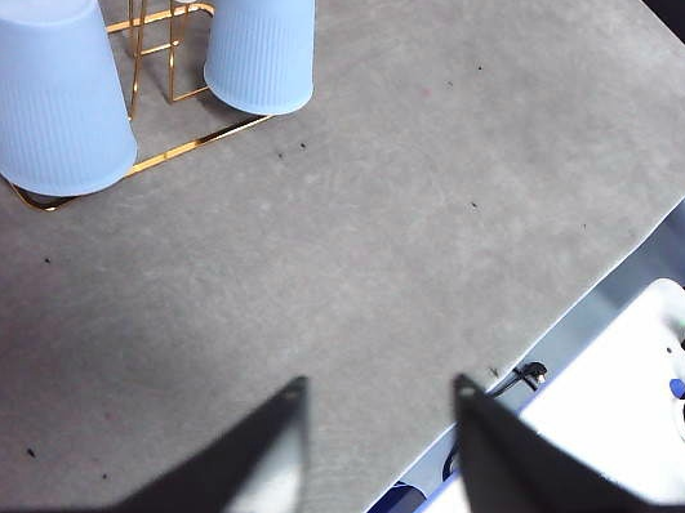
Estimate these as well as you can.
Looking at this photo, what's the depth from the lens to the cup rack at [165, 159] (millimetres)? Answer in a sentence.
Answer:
Measured from the camera, the cup rack at [165, 159] is 456 mm away.
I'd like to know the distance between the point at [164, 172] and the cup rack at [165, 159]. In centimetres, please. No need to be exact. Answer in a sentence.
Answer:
From the point at [164, 172] to the cup rack at [165, 159] it is 1 cm.
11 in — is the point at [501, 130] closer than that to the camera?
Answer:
no
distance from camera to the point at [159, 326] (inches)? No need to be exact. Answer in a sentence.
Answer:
Measured from the camera, the point at [159, 326] is 15 in away.
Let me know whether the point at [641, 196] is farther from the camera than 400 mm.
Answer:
yes
